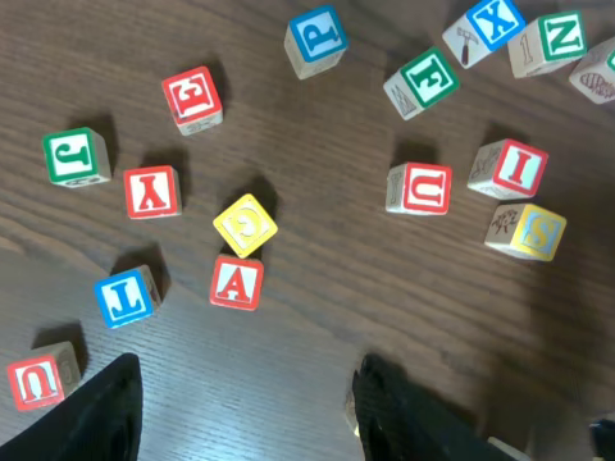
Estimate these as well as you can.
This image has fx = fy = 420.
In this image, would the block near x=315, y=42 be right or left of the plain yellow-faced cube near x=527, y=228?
left
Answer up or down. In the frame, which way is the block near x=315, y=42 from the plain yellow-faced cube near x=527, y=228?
up
